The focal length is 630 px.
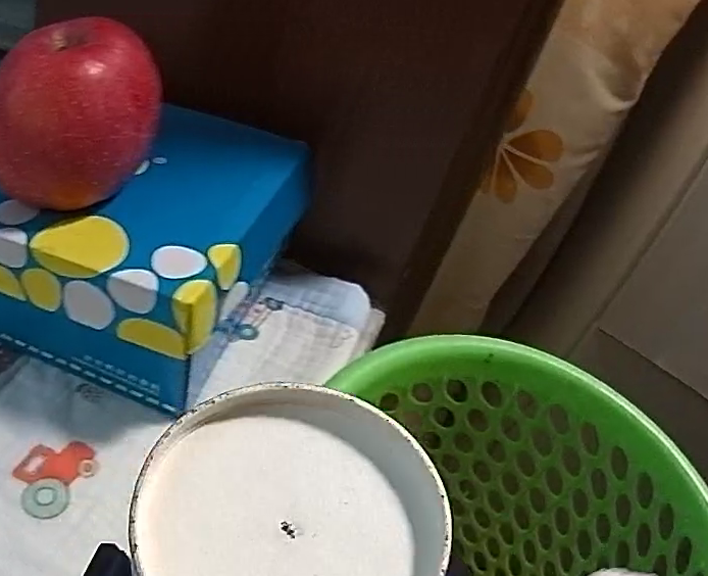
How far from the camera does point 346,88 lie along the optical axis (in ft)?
1.137

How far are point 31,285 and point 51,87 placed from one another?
0.089 m

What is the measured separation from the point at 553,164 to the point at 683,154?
142 mm

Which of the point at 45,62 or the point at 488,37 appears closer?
the point at 45,62

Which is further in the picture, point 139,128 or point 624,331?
point 624,331

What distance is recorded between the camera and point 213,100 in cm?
37.2

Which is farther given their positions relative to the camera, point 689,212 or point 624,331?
point 624,331

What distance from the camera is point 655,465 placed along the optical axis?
328 millimetres

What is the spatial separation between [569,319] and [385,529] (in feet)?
2.190

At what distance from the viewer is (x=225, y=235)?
0.280 meters

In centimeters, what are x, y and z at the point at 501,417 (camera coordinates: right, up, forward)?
(8.8, -7.4, 36.0)

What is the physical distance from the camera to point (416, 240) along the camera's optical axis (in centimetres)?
38.8

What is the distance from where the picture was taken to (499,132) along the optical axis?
1.190ft

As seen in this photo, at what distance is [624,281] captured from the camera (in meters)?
0.606

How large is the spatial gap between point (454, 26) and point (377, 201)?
118 mm

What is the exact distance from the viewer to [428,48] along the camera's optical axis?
32.2 cm

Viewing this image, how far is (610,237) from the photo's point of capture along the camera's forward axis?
0.686 metres

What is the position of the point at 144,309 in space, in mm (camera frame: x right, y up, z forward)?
(-85, -8, 248)

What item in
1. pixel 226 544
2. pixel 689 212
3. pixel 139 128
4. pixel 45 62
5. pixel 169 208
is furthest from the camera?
pixel 689 212

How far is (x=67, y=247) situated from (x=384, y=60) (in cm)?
19.3

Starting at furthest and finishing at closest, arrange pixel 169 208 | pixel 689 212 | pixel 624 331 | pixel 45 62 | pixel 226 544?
pixel 624 331, pixel 689 212, pixel 169 208, pixel 45 62, pixel 226 544

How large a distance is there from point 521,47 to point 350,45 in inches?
3.63

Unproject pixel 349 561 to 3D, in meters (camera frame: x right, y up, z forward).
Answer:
(0.000, -0.045, 0.099)
